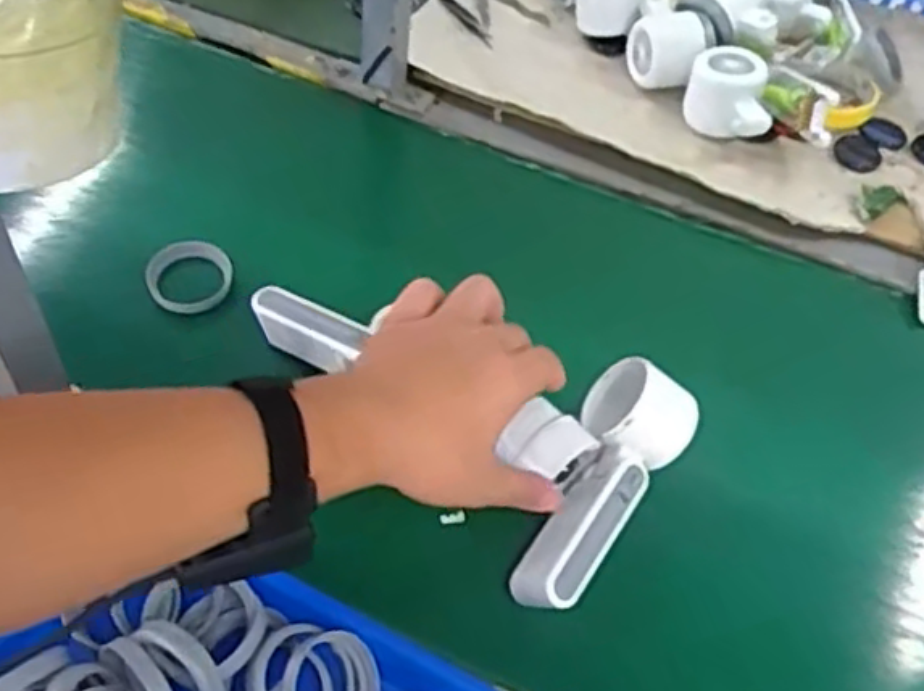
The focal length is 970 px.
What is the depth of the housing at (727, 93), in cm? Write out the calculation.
Edge pixels: (727, 45), (727, 140)
Physical size: about 7.6 cm
Apparent size = 140 - 45 = 95 px
Distance = focal length * physical size / apparent size = 970 * 7.6 / 95 = 77.6 cm
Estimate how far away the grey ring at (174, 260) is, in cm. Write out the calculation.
Edge pixels: (144, 278), (234, 278)
Physical size: about 6.7 cm
Apparent size = 234 - 144 = 90 px
Distance = focal length * physical size / apparent size = 970 * 6.7 / 90 = 72.2 cm
